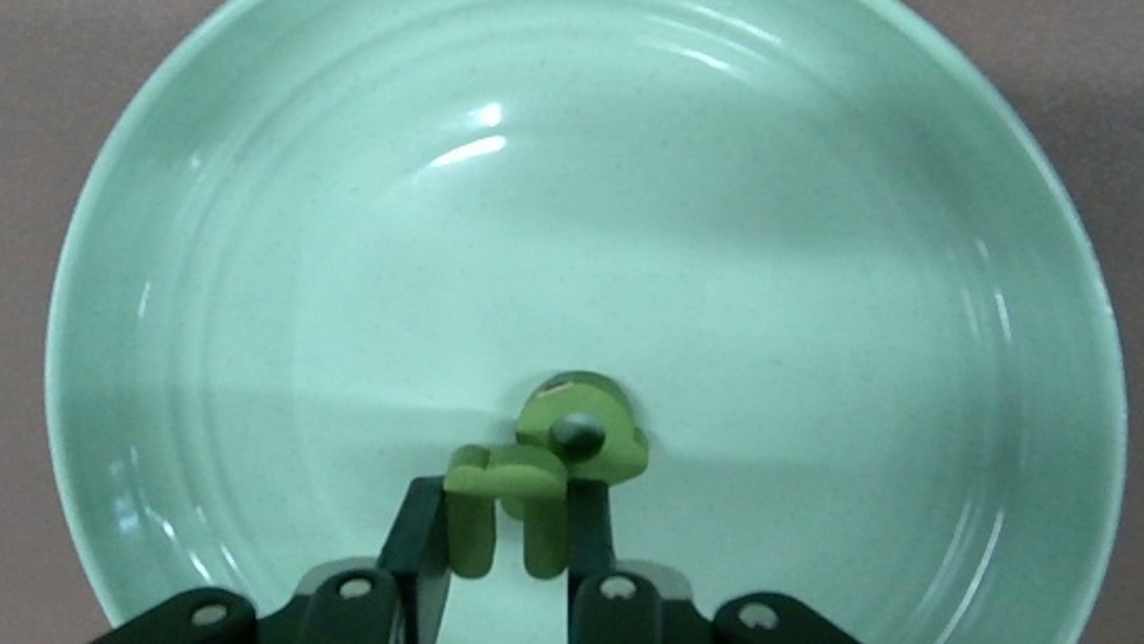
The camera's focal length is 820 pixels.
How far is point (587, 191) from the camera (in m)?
0.16
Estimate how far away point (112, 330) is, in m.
0.17
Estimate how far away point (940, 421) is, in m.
0.16
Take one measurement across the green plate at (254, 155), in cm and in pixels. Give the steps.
Physical size ≈ 18.6 cm
Opposite edges: (71, 221), (1118, 355)
Apparent size = sqrt((1118 - 71)^2 + (355 - 221)^2) = 1056 px
